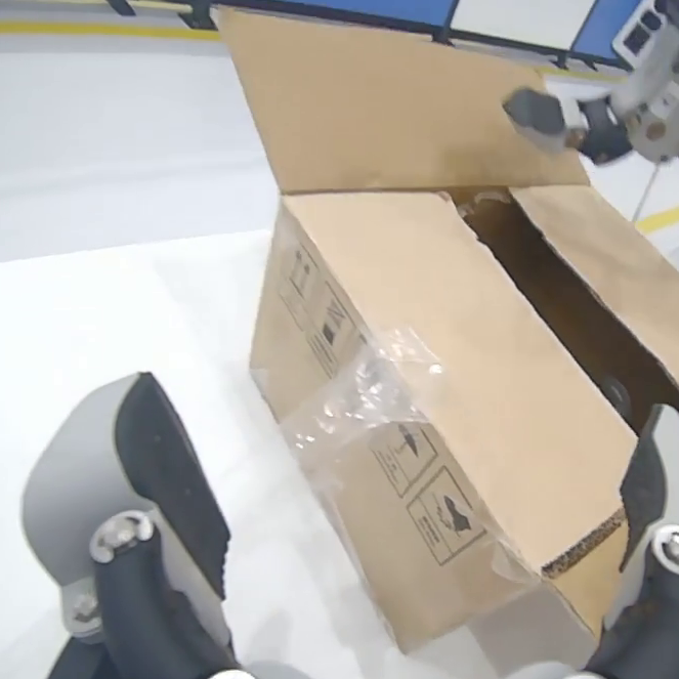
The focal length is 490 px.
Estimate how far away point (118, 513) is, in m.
0.069
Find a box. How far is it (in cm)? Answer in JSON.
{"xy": [468, 473], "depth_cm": 20.1}
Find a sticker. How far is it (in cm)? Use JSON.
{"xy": [441, 510], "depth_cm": 22.1}
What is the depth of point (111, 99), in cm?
149.7
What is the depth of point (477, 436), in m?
0.213
